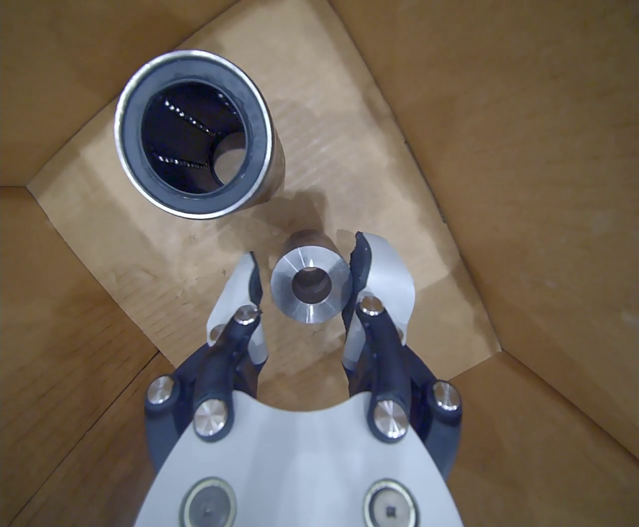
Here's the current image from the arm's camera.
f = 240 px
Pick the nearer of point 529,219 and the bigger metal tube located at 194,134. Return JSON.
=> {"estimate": "point 529,219"}
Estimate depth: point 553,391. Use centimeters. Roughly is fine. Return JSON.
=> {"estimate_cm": 13}
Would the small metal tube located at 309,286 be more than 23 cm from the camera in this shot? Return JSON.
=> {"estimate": false}
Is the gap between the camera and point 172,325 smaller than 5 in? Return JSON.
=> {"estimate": false}
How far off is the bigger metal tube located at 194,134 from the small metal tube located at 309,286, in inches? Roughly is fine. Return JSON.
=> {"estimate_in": 3}
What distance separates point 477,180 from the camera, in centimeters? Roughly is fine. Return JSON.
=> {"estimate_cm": 10}
